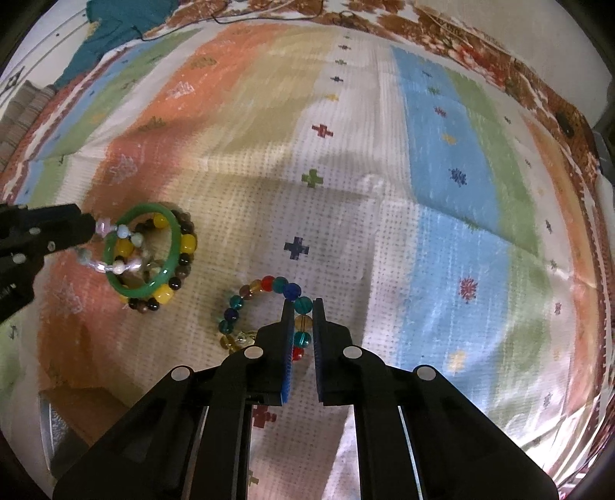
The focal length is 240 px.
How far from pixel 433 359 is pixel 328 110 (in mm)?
238

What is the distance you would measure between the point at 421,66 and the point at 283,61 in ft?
0.808

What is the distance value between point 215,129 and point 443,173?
22.3 centimetres

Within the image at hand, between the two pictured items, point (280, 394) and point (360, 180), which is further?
point (360, 180)

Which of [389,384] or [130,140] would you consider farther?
[130,140]

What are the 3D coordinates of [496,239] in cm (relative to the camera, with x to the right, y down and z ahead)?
(18.2, -1.1, 17.4)

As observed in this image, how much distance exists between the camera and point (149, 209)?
15.6 centimetres

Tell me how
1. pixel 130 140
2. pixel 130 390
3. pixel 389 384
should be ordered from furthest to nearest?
pixel 130 140
pixel 130 390
pixel 389 384

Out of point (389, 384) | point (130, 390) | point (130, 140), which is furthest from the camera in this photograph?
point (130, 140)

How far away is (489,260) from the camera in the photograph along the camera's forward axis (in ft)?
0.548

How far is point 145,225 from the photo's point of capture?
15.9cm

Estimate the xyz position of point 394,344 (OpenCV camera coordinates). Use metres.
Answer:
(0.059, 0.062, 0.142)

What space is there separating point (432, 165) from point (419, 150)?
20 mm

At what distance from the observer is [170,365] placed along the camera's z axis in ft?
0.424

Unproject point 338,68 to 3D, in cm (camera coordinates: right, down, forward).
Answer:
(4.1, -24.0, 24.1)

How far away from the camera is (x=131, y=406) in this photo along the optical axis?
11.3 cm

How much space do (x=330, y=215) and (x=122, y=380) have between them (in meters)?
0.206

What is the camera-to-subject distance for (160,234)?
15.9cm

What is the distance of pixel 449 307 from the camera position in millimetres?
153

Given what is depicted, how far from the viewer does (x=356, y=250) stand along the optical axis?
0.525ft

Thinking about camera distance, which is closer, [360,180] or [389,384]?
[389,384]

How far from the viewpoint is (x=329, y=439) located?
116mm

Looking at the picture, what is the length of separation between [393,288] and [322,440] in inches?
4.51
